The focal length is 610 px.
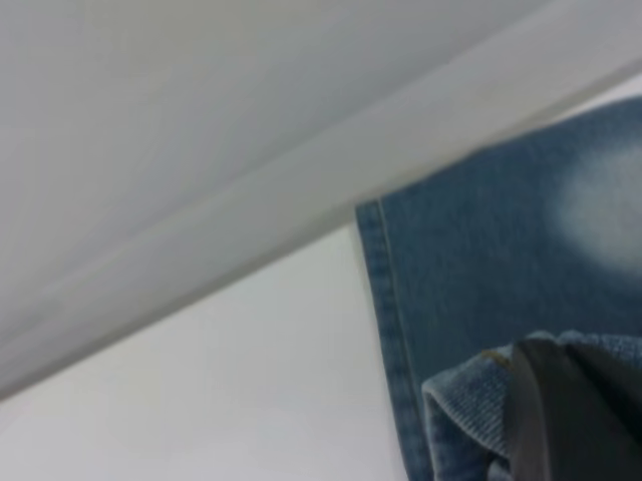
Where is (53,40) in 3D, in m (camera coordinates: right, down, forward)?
(-0.133, -0.101, 0.302)

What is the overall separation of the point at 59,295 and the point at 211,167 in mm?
141

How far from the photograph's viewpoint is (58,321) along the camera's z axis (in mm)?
437

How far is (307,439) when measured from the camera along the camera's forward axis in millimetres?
358

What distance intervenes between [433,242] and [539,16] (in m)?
0.177

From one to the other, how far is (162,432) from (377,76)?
0.888 feet

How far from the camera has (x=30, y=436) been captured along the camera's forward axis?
0.403m

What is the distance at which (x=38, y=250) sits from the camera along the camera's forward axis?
1.402 feet

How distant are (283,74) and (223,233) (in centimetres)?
11.9

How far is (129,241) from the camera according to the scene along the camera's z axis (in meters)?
0.432

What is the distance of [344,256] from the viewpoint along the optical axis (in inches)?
15.92

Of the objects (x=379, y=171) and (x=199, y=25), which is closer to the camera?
(x=199, y=25)

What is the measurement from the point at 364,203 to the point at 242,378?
0.456ft

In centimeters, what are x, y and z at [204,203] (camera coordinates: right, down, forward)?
(-8.7, -3.1, 43.6)

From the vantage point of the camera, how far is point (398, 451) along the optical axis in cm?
34.2

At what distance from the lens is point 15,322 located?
44.5 cm

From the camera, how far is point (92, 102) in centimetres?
34.3

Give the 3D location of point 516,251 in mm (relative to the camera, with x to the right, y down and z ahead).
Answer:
(114, 2, 370)

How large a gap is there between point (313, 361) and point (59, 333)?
0.189 meters
